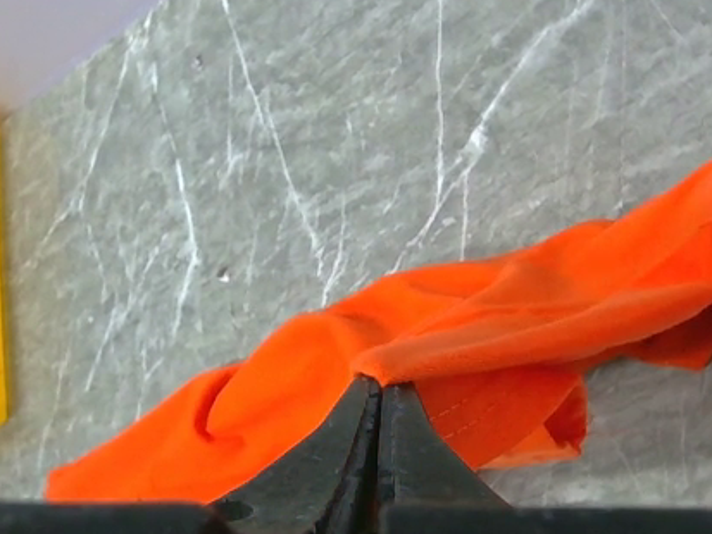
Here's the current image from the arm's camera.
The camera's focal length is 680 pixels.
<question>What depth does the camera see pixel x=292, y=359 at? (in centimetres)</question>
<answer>43.8 cm</answer>
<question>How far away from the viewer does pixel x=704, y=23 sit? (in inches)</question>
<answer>14.3 in</answer>
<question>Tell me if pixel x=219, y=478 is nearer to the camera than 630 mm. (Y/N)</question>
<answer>Y</answer>
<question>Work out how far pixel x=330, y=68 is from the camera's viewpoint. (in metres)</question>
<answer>0.519 m</answer>
